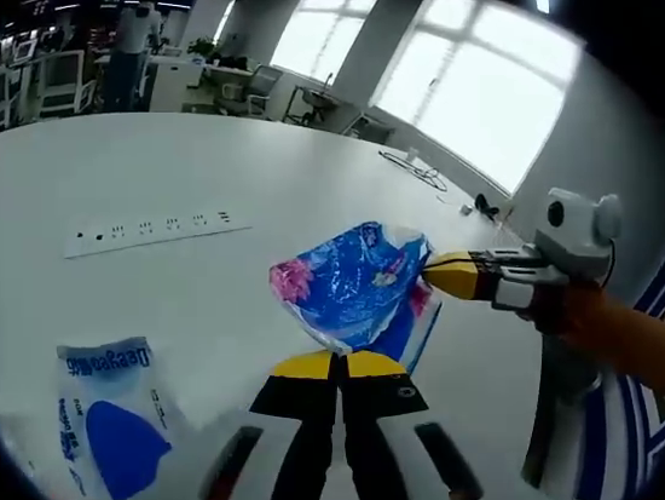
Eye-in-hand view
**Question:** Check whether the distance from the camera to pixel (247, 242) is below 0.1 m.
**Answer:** nope

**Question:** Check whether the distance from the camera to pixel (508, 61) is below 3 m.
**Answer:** yep

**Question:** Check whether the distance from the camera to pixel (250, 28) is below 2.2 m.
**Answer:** nope

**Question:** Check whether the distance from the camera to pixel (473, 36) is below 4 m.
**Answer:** yep

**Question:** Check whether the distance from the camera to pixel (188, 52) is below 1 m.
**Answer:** nope

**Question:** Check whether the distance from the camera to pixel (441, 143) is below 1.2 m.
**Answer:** nope

